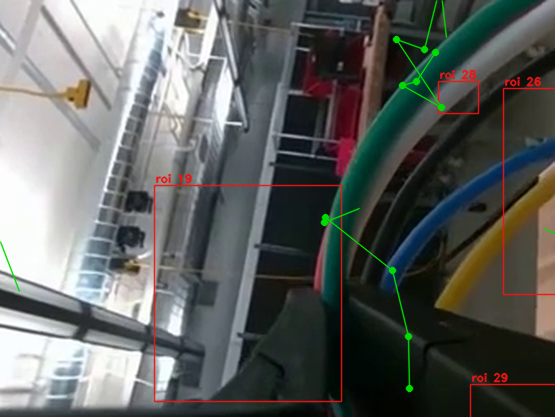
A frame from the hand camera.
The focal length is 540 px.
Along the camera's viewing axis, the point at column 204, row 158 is 498 cm out.
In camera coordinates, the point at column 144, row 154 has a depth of 443 cm.
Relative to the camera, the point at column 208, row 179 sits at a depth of 501 cm.
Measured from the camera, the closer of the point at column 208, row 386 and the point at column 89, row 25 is the point at column 89, row 25.
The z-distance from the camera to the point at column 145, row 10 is 424 cm.
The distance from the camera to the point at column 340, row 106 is 383 cm.
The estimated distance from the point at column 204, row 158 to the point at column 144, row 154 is 70 cm.
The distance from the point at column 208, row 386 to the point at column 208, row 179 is 189 cm.
